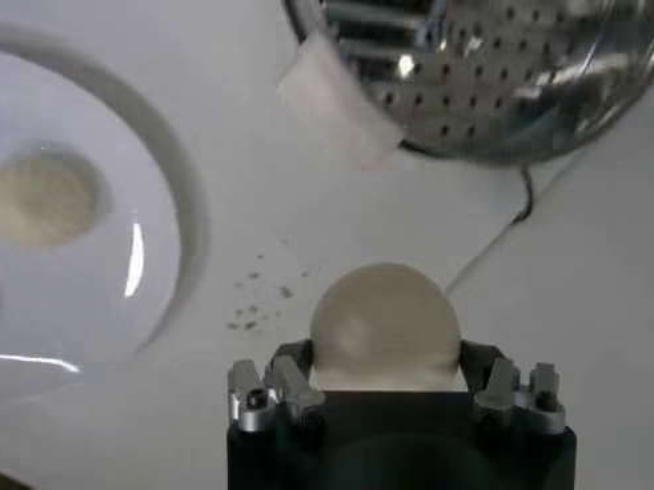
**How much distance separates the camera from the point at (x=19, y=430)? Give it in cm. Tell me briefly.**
Around 49.4 centimetres.

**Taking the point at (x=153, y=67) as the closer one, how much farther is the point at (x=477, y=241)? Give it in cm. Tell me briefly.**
About 13.2 centimetres.

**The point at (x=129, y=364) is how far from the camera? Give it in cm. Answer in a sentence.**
The point at (x=129, y=364) sits about 50.0 centimetres away.

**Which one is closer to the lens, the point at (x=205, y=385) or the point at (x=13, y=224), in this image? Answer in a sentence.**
I'd say the point at (x=13, y=224).

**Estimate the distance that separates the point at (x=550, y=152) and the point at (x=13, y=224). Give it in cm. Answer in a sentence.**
My estimate is 48.6 centimetres.

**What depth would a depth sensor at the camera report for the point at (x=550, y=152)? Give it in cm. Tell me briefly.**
Roughly 33.2 centimetres from the viewpoint.

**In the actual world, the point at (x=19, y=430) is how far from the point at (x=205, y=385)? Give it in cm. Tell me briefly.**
Approximately 19.2 centimetres.

